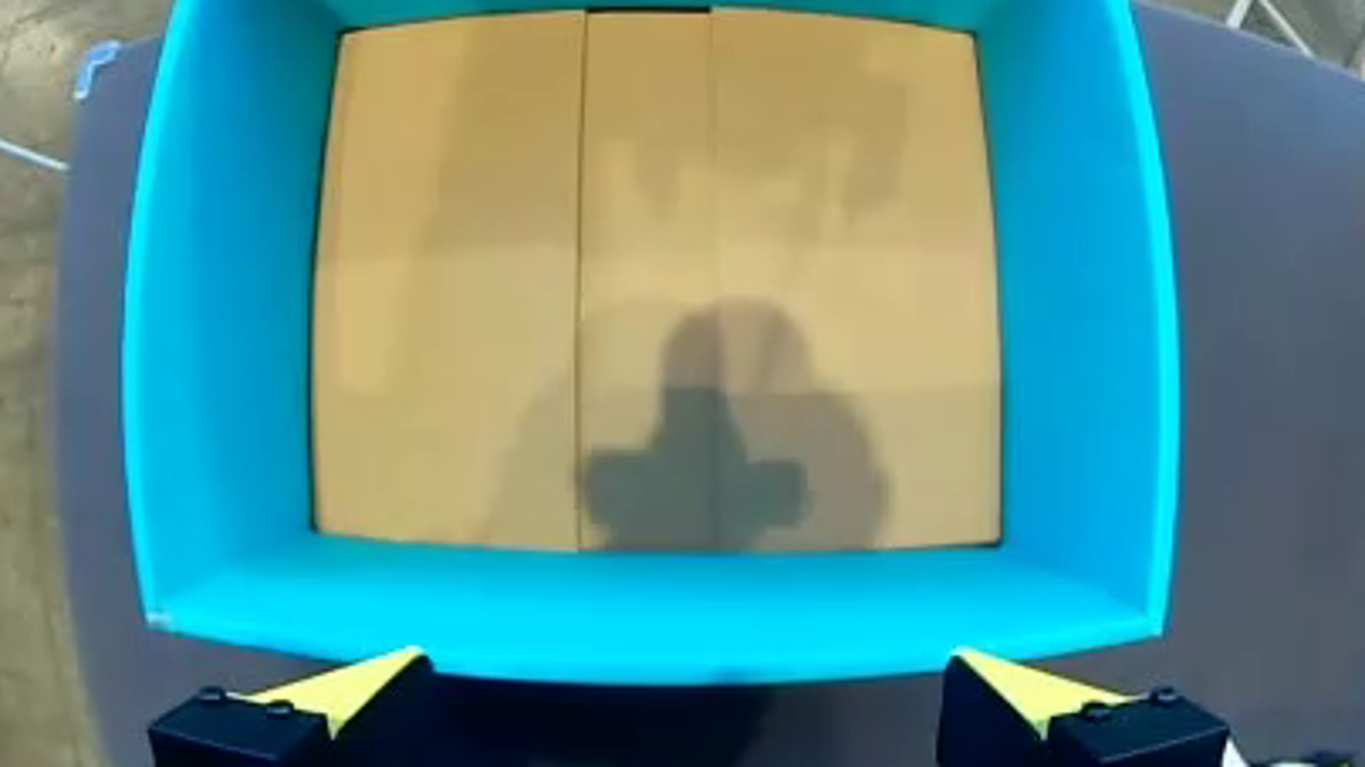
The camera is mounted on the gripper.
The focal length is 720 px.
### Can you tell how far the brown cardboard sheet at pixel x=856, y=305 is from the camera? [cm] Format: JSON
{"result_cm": 33.9}

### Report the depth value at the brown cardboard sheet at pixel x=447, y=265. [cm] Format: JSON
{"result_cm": 33.8}

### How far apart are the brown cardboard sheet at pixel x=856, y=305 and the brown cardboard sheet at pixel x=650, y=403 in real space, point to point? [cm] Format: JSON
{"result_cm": 11.0}

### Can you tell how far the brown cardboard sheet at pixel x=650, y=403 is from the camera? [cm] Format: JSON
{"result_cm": 33.8}

